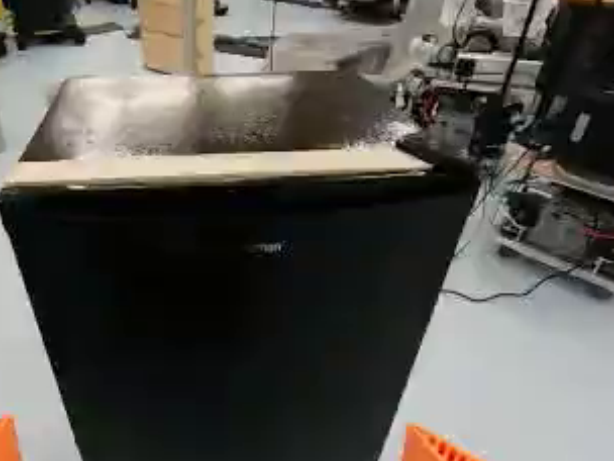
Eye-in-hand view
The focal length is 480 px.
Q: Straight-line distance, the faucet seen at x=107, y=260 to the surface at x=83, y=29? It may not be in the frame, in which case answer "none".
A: none
